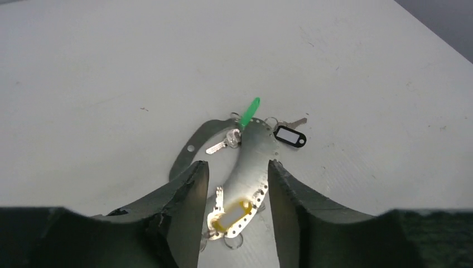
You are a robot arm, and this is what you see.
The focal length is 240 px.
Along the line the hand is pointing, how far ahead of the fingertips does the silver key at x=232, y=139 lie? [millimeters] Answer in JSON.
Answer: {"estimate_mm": 126}
